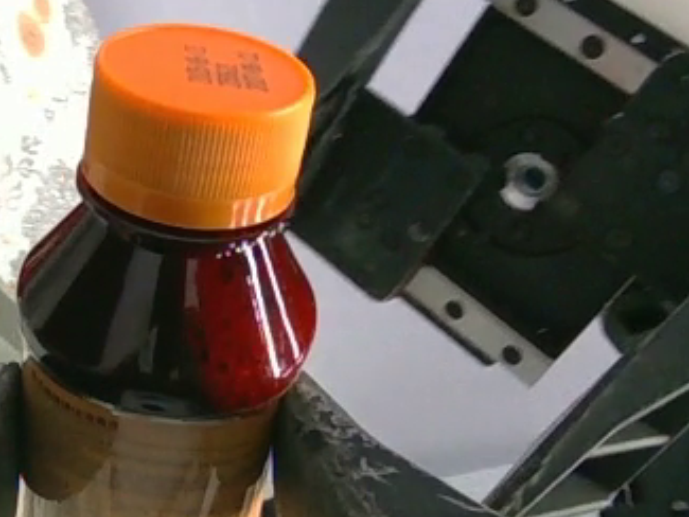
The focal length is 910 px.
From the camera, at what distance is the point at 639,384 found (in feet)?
0.695

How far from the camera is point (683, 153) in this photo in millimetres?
237

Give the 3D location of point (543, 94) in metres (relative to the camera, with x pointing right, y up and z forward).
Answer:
(0.051, 0.043, 0.257)

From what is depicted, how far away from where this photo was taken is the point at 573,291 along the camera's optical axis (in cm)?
26.1

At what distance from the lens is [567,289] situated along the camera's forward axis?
262 mm

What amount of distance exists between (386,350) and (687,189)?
2.534 ft

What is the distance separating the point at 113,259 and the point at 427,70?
729 millimetres

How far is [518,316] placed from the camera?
26.9 centimetres

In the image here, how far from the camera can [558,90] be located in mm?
256

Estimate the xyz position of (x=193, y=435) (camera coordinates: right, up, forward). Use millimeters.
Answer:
(-21, -24, 122)

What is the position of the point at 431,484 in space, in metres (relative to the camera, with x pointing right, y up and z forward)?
(0.008, -0.024, 0.098)

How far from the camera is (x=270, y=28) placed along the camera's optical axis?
807mm

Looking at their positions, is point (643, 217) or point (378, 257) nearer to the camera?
point (643, 217)

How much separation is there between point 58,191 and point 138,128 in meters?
0.600

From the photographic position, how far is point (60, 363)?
0.118 meters

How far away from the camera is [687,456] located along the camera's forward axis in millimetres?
554

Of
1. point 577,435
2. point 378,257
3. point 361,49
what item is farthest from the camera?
point 378,257

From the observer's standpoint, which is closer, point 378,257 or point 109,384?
point 109,384

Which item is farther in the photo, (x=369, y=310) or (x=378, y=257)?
(x=369, y=310)

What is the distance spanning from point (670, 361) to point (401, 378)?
81.5cm

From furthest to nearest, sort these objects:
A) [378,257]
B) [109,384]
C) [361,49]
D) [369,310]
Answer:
[369,310] → [378,257] → [361,49] → [109,384]

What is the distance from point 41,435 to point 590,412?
0.412ft

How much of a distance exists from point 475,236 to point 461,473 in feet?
2.821
